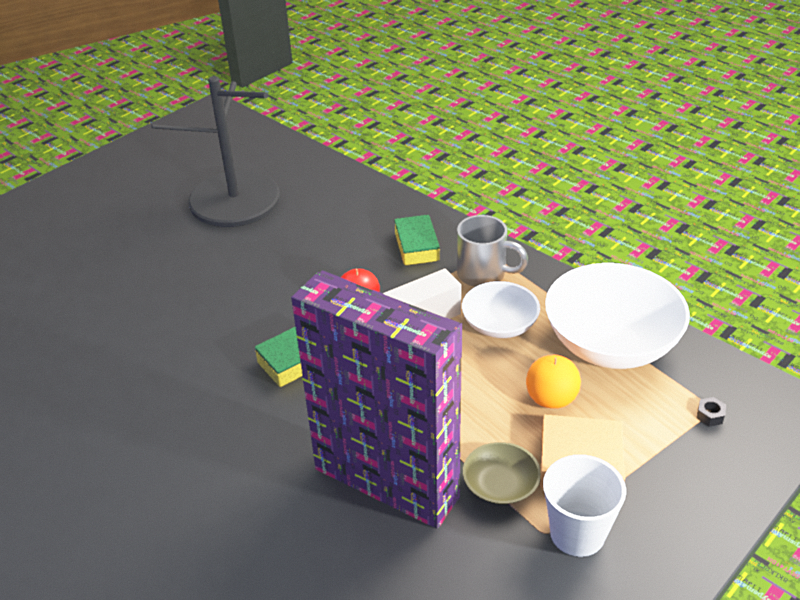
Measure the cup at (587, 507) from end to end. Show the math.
Physical size ≈ 10.6 cm
Endpoints: (580, 455), (593, 552)
Size in the image = √((593 - 580)² + (552 - 455)²) = 98 px
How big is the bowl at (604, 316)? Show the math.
Physical size ≈ 18.4 cm
Endpoints: (548, 316), (688, 316)
Size in the image = 688 - 548 = 140 px
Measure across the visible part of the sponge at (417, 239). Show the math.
Physical size ≈ 5.7 cm
Endpoints: (398, 242), (435, 237)
Size in the image = √((435 - 398)² + (242 - 237)²) = 37 px
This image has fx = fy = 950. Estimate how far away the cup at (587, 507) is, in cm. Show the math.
Distance = focal length × physical size / size in the image = 950 × 10.6 / 98 = 102.8 cm
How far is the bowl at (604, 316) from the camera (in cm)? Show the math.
Distance = focal length × physical size / size in the image = 950 × 18.4 / 140 = 124.9 cm
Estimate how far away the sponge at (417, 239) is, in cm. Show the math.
Distance = focal length × physical size / size in the image = 950 × 5.7 / 37 = 146.4 cm
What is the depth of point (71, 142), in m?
3.534
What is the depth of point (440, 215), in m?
1.552
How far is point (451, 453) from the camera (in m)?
1.042
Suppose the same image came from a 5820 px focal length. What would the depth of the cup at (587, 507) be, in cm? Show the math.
Distance = focal length × physical size / size in the image = 5820 × 10.6 / 98 = 629.5 cm
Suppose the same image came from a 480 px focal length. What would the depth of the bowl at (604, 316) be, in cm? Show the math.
Distance = focal length × physical size / size in the image = 480 × 18.4 / 140 = 63.1 cm
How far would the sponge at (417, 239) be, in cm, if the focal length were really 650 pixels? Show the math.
Distance = focal length × physical size / size in the image = 650 × 5.7 / 37 = 100.1 cm
